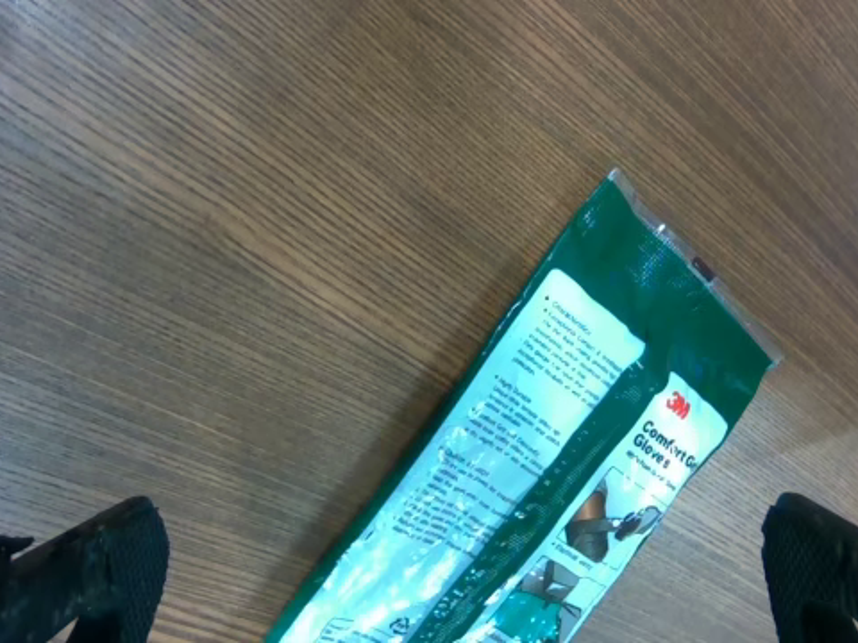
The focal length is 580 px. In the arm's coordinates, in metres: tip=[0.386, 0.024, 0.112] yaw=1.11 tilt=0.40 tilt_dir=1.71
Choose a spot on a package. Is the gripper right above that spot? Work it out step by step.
Package: pixel (596, 404)
Where the gripper would land: (350, 338)
Offset right in the image: about 0.094 m
Offset up in the image: about -0.030 m
Image right, in the arm's axes = (cos(yaw), sin(yaw)) = (cos(1.11), sin(1.11)) = (0.445, 0.896)
Image up, in the arm's axes = (-sin(yaw), cos(yaw)) = (-0.896, 0.445)
Move = offset right * image right + offset up * image up = 0.094 * (0.445, 0.896) + (-0.030) * (-0.896, 0.445) = (0.069, 0.071) m
New position = tip + move = (0.386, 0.024) + (0.069, 0.071) = (0.455, 0.095) m
Length of the move = sqrt(0.069^2 + 0.071^2) = 0.099 m
Lined up (within 0.02 m)? 0.099 >= 0.02, so no
